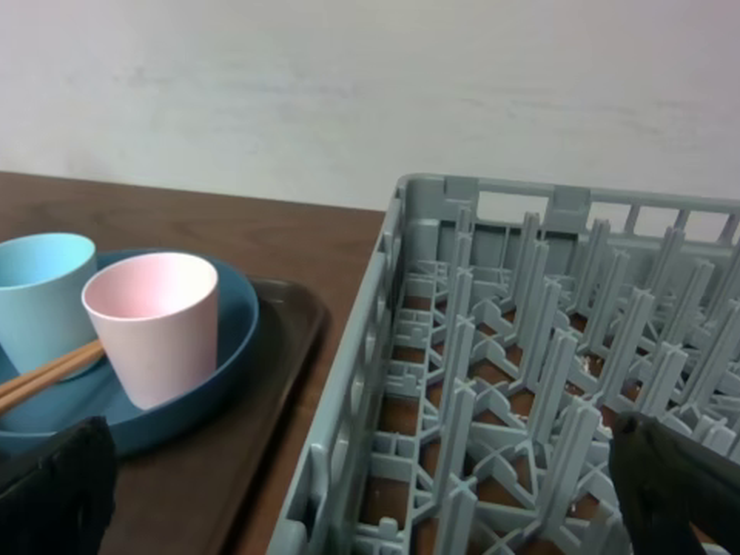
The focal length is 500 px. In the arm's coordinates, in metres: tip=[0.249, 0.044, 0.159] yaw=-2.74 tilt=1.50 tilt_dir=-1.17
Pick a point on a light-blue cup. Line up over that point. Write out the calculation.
Light-blue cup: pixel (22, 318)
Where the gripper would land: below the picture
Offset right in the picture ≈ -0.198 m
Offset up in the picture ≈ 0.179 m
Picture right, in the arm's axes = (cos(yaw), sin(yaw)) = (cos(-2.74), sin(-2.74)) = (-0.920, -0.391)
Picture up, in the arm's axes = (-sin(yaw), cos(yaw)) = (0.391, -0.920)
Move = offset right × picture right + offset up × picture up = -0.198 × (-0.920, -0.391) + 0.179 × (0.391, -0.920) = (0.252, -0.087) m
Target = tip + move = (0.249, 0.044) + (0.252, -0.087) = (0.501, -0.043) m
Length of the move = √(0.252² + (-0.087)²) = 0.267 m
Lined up already (within 0.02 m)? 0.267 ≥ 0.02, so no
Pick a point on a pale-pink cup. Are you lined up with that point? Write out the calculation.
Pale-pink cup: pixel (151, 295)
Where the gripper would land: below the picture
Offset right in the picture ≈ -0.132 m
Offset up in the picture ≈ 0.210 m
Picture right, in the arm's axes = (cos(yaw), sin(yaw)) = (cos(-2.74), sin(-2.74)) = (-0.920, -0.391)
Picture up, in the arm's axes = (-sin(yaw), cos(yaw)) = (0.391, -0.920)
Move = offset right × picture right + offset up × picture up = -0.132 × (-0.920, -0.391) + 0.210 × (0.391, -0.920) = (0.204, -0.142) m
Target = tip + move = (0.249, 0.044) + (0.204, -0.142) = (0.453, -0.098) m
Length of the move = √(0.204² + (-0.142)²) = 0.249 m
Lined up (within 0.02 m)? 0.249 ≥ 0.02, so no
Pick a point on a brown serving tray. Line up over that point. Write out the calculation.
Brown serving tray: pixel (182, 483)
Where the gripper would land: below the picture
Offset right in the picture ≈ -0.097 m
Offset up in the picture ≈ 0.124 m
Picture right, in the arm's axes = (cos(yaw), sin(yaw)) = (cos(-2.74), sin(-2.74)) = (-0.920, -0.391)
Picture up, in the arm's axes = (-sin(yaw), cos(yaw)) = (0.391, -0.920)
Move = offset right × picture right + offset up × picture up = -0.097 × (-0.920, -0.391) + 0.124 × (0.391, -0.920) = (0.138, -0.076) m
Target = tip + move = (0.249, 0.044) + (0.138, -0.076) = (0.387, -0.032) m
Length of the move = √(0.138² + (-0.076)²) = 0.158 m
Lined up already (within 0.02 m)? 0.158 ≥ 0.02, so no
